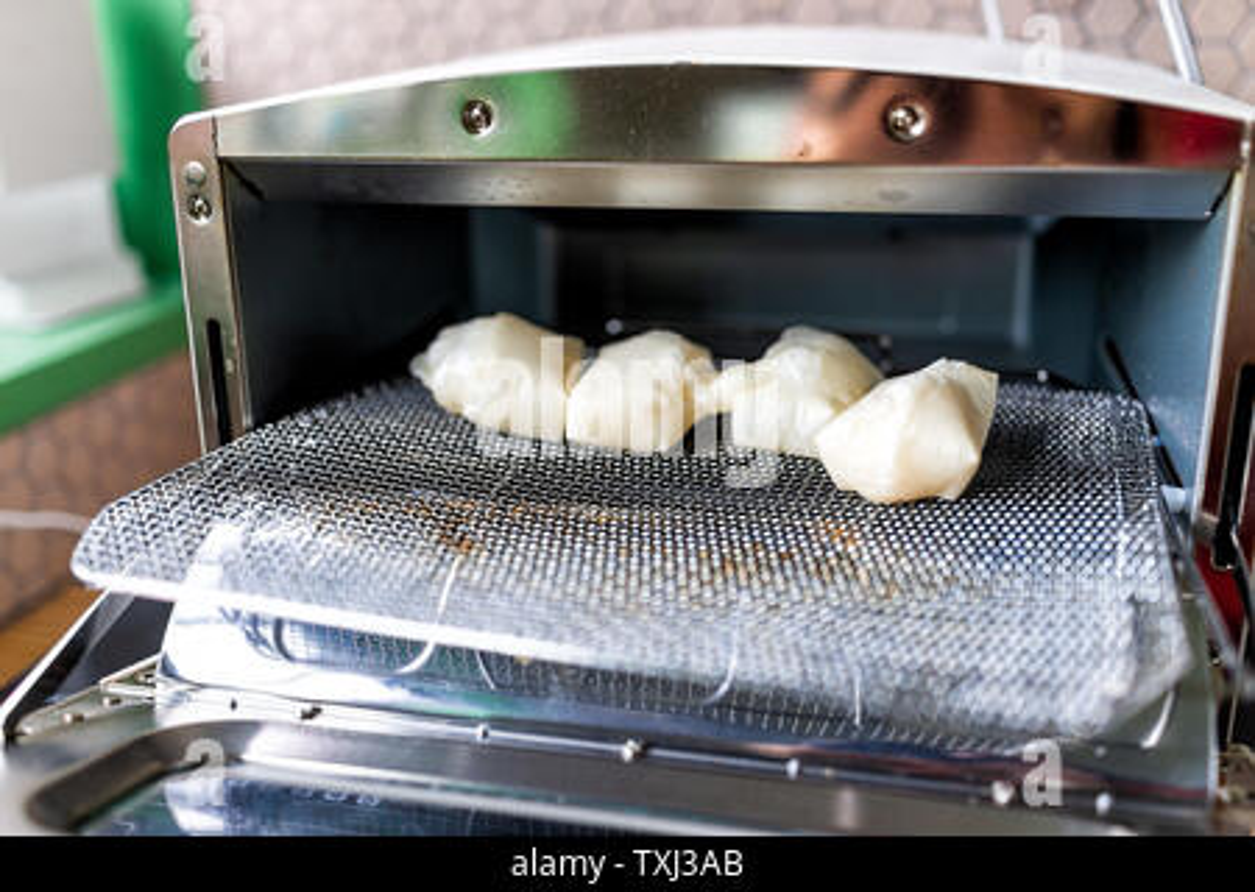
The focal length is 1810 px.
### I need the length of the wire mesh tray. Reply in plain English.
Estimated 26 cm.

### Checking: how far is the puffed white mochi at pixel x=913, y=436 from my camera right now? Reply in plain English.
Maybe 47 cm.

